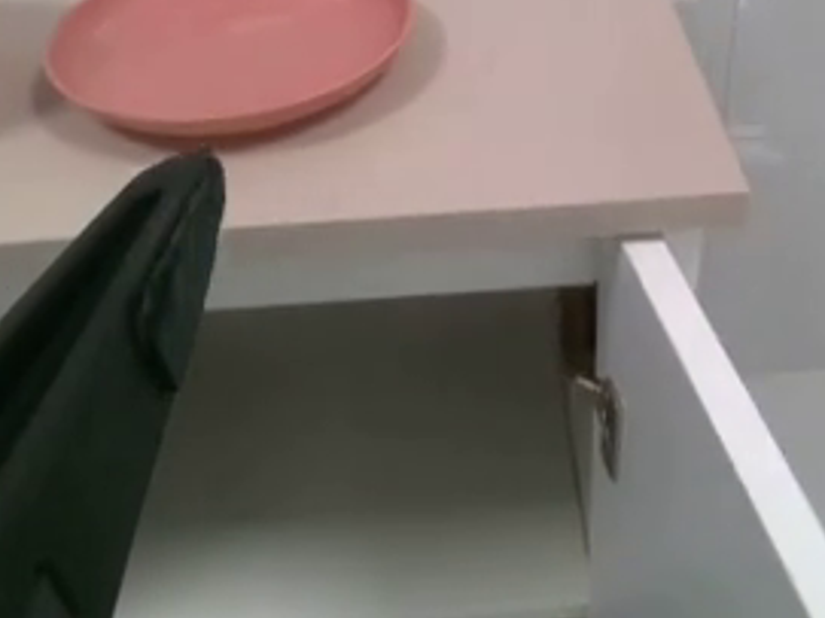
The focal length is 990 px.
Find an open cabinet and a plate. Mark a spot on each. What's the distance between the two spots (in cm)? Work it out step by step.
Open cabinet: at (360, 509), depth ≈ 68.3 cm
Plate: at (229, 41), depth ≈ 47.5 cm
Gap in the image plane ≈ 29.1 cm
Depth gap = 68.3 - 47.5 = 20.8 cm
Distance = √(gap in the image plane² + depth gap²) = √(29.1² + 20.8²) = 35.8 cm
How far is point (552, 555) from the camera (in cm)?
65.7
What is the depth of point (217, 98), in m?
0.438
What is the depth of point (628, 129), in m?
0.415
